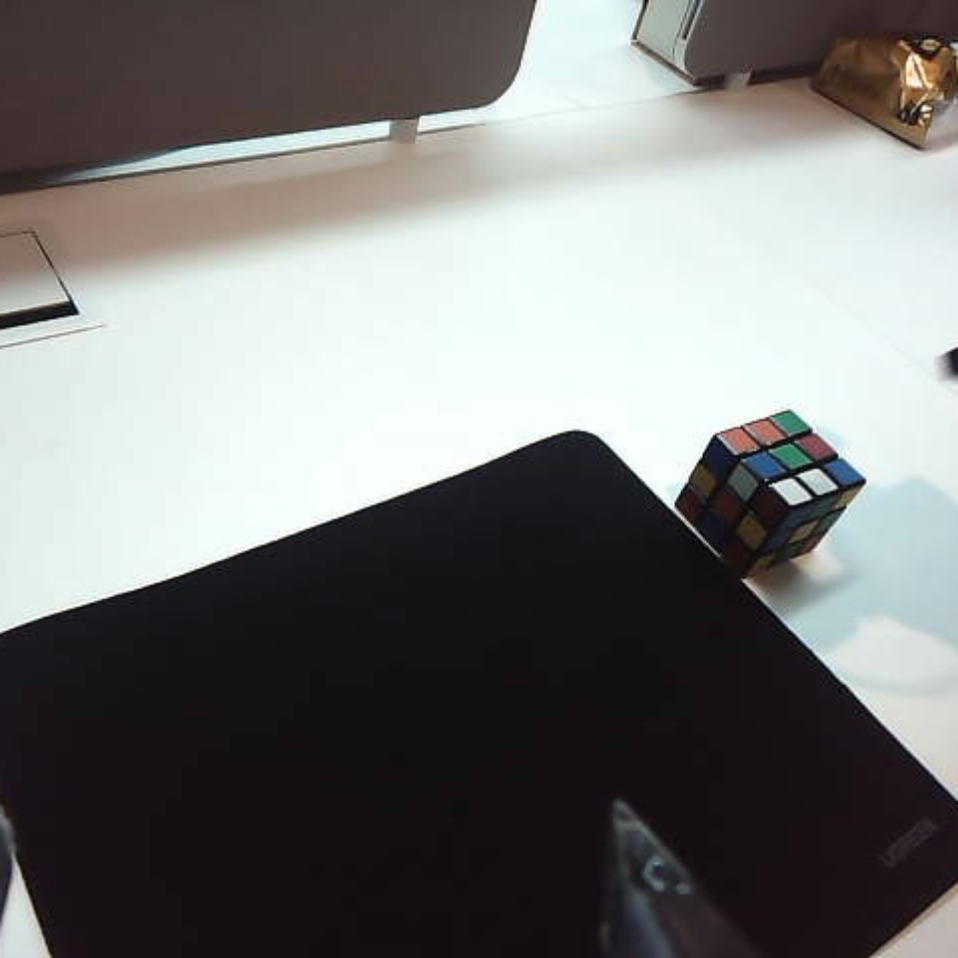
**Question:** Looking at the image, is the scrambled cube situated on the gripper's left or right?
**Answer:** right

